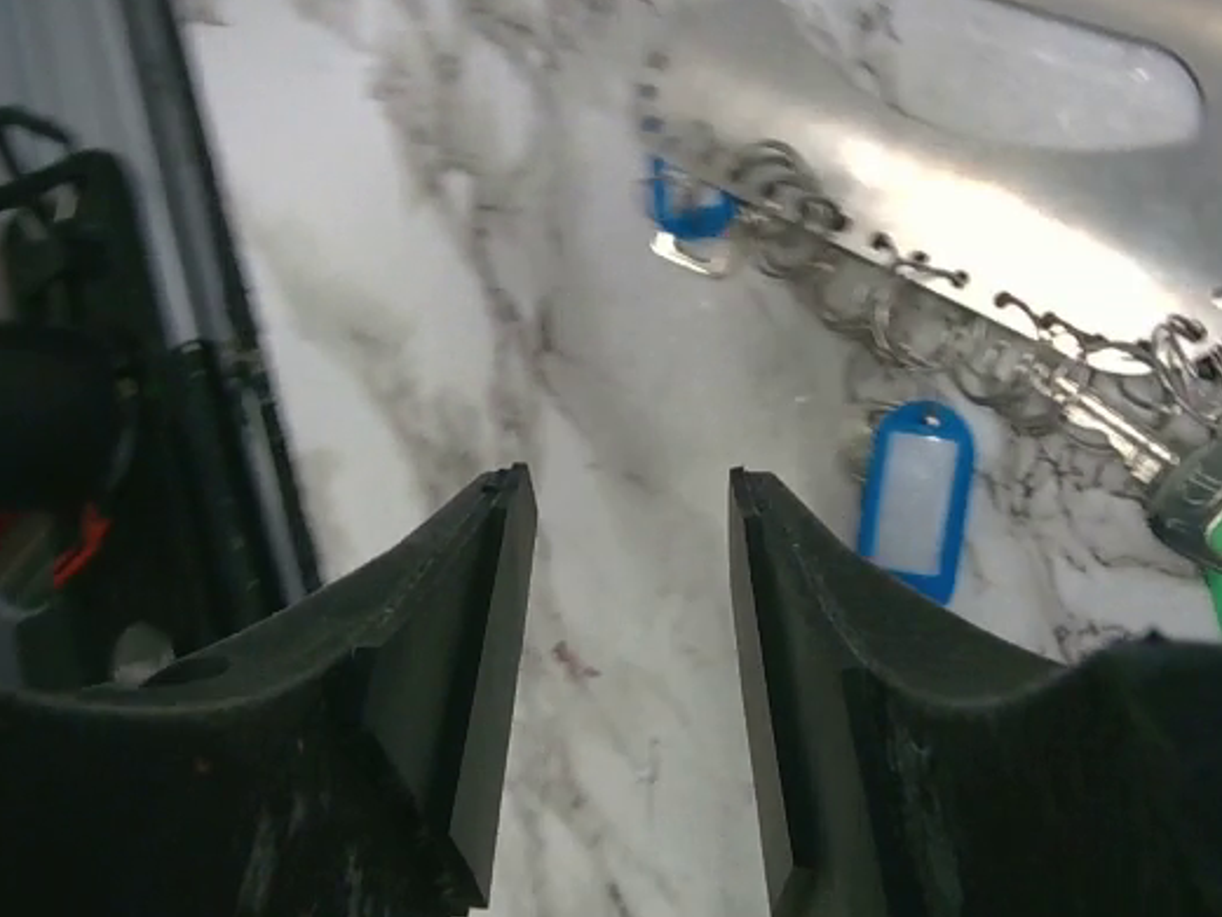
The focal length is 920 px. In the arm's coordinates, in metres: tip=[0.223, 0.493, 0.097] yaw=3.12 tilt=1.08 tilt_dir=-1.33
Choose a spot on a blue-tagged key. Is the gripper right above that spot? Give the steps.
Blue-tagged key: pixel (918, 486)
Where the gripper would land: (779, 500)
Error right in the image ≈ 0.033 m
Error up in the image ≈ 0.003 m
Image right, in the arm's axes = (cos(yaw), sin(yaw)) = (cos(3.12), sin(3.12)) = (-1.000, 0.022)
Image up, in the arm's axes = (-sin(yaw), cos(yaw)) = (-0.022, -1.000)
Move = error right × image right + error up × image up = 0.033 × (-1.000, 0.022) + 0.003 × (-0.022, -1.000) = (-0.033, -0.002) m
Target = tip + move = (0.223, 0.493) + (-0.033, -0.002) = (0.190, 0.491) m
Length of the move = √((-0.033)² + (-0.002)²) = 0.033 m
Lined up (within 0.02 m)? 0.033 ≥ 0.02, so no
